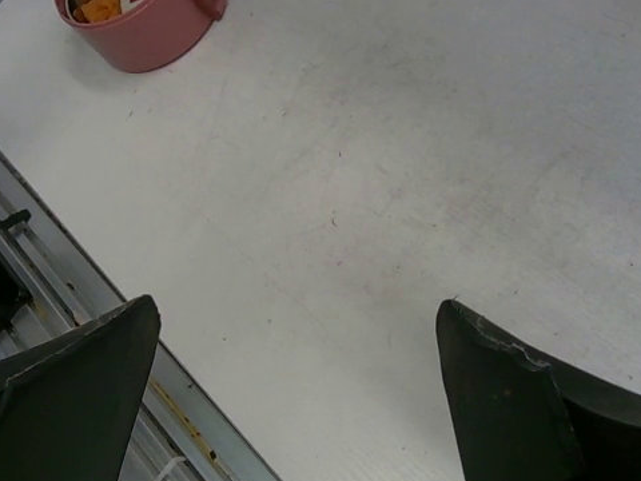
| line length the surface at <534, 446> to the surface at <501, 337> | 31 mm. |
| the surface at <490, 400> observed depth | 104 mm. |
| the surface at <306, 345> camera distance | 366 mm. |
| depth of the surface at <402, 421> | 328 mm. |
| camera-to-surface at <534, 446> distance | 83 mm. |
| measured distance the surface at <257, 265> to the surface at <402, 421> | 157 mm. |
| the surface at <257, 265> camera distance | 402 mm. |
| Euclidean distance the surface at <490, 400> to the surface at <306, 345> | 269 mm. |
